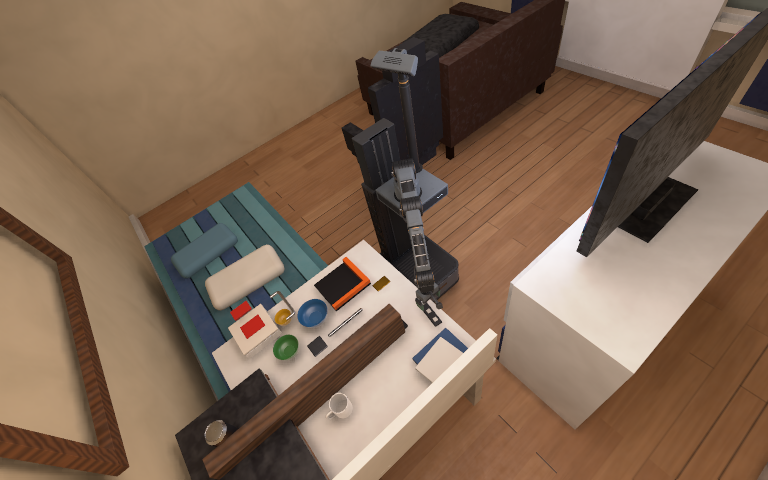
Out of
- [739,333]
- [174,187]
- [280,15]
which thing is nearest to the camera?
[739,333]

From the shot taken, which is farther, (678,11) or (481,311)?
(678,11)

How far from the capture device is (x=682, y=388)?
2.135m

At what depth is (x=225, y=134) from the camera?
4.051 metres

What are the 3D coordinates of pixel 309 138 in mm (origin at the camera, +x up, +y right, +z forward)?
(1179, -865, 4311)

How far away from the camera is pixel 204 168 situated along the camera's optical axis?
4.108 metres

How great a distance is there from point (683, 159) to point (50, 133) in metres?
4.475

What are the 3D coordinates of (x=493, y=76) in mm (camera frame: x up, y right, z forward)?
(1461, 978, 3316)

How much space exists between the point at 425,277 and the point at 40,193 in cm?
232.5

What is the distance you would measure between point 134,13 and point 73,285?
101.97 inches

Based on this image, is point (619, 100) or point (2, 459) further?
point (619, 100)

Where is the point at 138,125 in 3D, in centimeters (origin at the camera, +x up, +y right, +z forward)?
(107.5, -230.4, 348.3)

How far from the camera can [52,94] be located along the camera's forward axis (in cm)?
298.6

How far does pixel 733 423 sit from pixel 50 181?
4357mm

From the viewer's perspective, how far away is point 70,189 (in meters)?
2.741

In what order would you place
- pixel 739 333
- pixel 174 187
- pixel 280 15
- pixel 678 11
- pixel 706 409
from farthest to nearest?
1. pixel 174 187
2. pixel 280 15
3. pixel 678 11
4. pixel 739 333
5. pixel 706 409

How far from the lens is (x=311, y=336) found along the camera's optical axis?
1.893 metres

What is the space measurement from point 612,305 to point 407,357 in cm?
90.5

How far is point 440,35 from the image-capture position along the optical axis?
12.558ft

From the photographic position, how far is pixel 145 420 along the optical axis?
1544mm

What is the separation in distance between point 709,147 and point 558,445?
5.921 ft

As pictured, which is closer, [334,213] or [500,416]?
[500,416]

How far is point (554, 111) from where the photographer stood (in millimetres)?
3862
